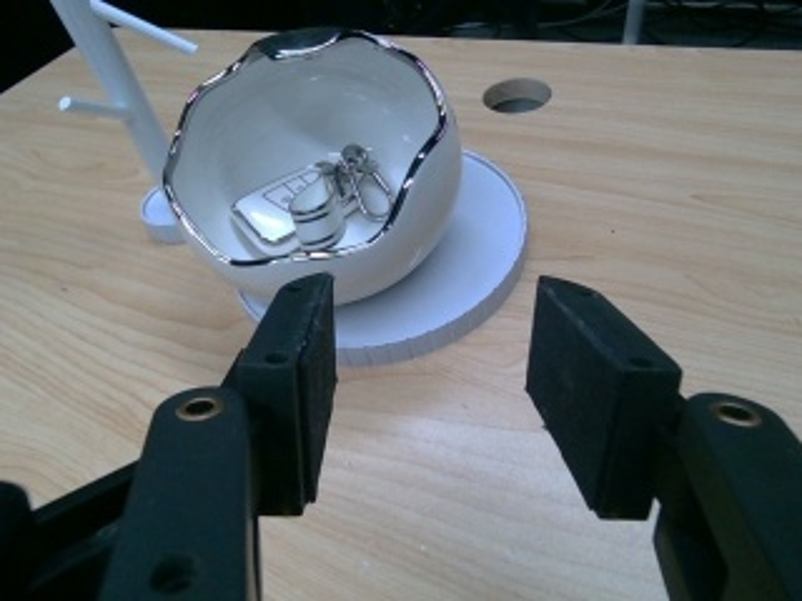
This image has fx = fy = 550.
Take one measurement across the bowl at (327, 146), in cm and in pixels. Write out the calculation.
True size ≈ 13.5 cm
Edge pixels: (166, 166), (459, 166)
Size in pixels = 459 - 166 = 293 px
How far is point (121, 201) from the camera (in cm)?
40.3
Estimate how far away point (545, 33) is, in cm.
180.4
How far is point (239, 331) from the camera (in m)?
0.295
